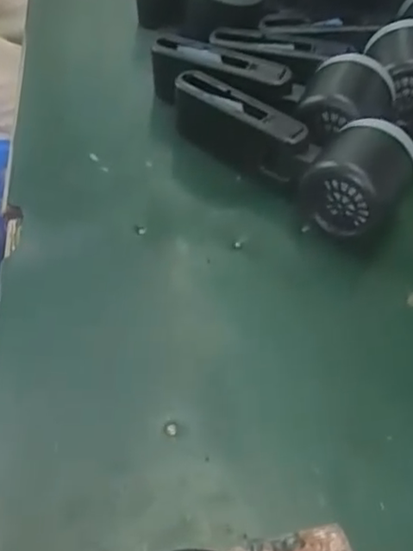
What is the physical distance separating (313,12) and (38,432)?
362mm

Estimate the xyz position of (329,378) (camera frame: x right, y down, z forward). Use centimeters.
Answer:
(6.7, 5.6, 33.6)

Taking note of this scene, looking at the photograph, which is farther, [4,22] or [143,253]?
[4,22]

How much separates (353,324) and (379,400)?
48 mm

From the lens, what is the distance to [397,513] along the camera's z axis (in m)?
0.294

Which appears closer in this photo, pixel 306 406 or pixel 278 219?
pixel 306 406

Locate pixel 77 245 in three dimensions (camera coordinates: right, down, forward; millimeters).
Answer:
(-78, -18, 373)

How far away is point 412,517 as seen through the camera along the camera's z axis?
0.963ft

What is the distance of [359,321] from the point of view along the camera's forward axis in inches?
14.05

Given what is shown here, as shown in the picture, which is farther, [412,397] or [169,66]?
[169,66]

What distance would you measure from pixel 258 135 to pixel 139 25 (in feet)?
0.593

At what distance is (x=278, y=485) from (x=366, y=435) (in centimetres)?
5.4

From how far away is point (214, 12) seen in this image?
0.481 meters

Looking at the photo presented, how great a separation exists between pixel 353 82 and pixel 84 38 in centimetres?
22.5

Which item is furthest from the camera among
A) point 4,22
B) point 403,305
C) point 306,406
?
point 4,22

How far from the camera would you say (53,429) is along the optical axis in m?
0.306

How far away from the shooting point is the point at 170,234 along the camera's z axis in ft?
1.267

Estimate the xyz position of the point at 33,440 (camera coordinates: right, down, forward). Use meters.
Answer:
(-0.085, 0.081, 0.301)

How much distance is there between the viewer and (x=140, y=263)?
370 mm

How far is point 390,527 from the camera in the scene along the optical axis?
29.0 centimetres

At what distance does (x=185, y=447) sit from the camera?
0.308 meters

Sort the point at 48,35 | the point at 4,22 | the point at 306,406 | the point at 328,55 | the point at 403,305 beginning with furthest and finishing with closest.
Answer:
1. the point at 4,22
2. the point at 48,35
3. the point at 328,55
4. the point at 403,305
5. the point at 306,406

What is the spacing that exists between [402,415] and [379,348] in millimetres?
40
